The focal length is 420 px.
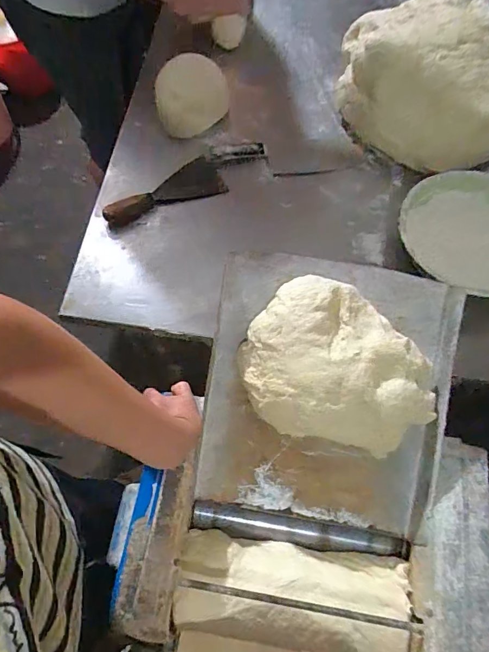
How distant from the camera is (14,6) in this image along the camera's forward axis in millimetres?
1025

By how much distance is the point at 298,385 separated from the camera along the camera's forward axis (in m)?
0.50

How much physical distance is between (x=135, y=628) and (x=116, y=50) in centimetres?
121.5

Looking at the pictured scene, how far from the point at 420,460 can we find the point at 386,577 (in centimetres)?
15.5

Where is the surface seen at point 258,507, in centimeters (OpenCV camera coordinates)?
(1.9, 25.3, 55.7)

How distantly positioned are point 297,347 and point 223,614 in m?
0.34

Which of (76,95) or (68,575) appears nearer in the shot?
(68,575)

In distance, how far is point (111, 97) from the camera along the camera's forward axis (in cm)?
125.9

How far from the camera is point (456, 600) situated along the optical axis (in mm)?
443

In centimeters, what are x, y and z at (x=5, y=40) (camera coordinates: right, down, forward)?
(-83.9, -98.3, 155.4)

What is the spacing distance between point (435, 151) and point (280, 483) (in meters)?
0.58

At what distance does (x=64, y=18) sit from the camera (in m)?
1.03

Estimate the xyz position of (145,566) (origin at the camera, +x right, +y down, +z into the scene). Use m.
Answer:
(-0.113, 0.277, 0.450)

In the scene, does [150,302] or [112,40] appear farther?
[112,40]

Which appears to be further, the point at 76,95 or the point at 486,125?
the point at 76,95

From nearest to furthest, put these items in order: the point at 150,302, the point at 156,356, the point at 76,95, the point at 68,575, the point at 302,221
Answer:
the point at 68,575 → the point at 150,302 → the point at 302,221 → the point at 156,356 → the point at 76,95

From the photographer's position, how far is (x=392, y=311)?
575 mm

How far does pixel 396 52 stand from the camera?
725mm

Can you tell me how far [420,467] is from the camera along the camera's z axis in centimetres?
54.5

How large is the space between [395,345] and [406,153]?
0.40m

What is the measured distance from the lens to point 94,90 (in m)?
1.25

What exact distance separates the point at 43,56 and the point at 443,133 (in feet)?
3.38

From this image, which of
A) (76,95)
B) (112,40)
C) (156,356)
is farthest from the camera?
(76,95)
